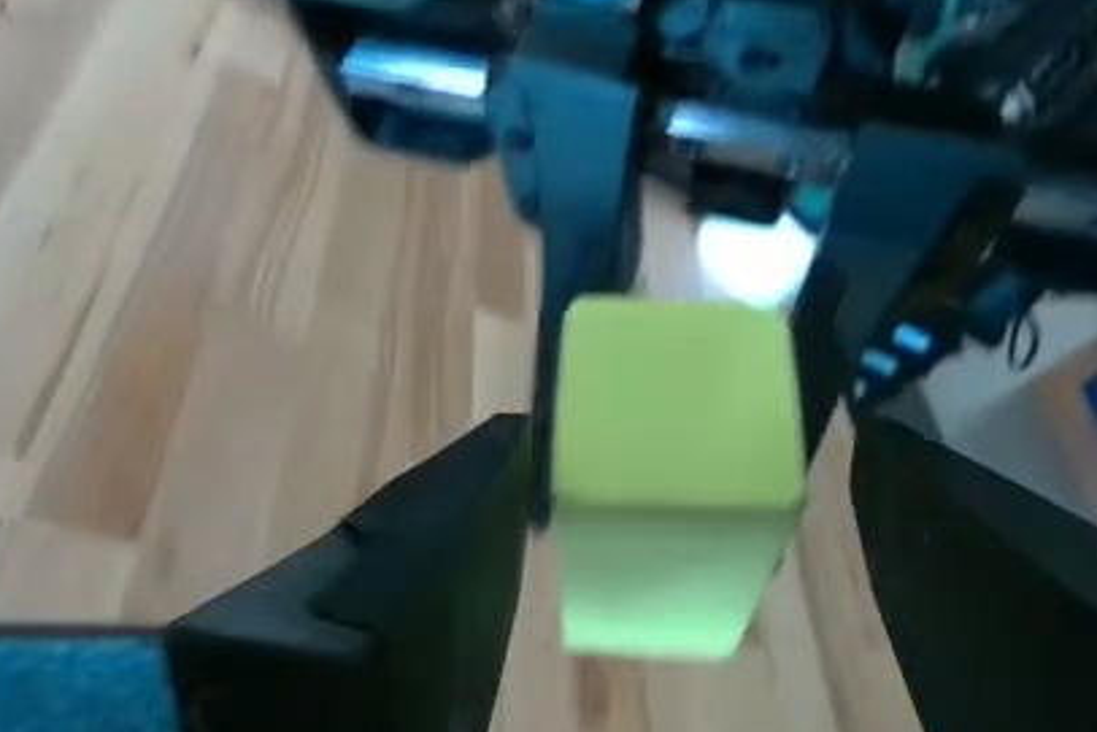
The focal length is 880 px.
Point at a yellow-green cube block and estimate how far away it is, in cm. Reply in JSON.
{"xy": [679, 460], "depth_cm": 10.6}
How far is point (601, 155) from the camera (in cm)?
15.9
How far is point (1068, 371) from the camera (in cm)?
339.9
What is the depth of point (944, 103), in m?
0.161
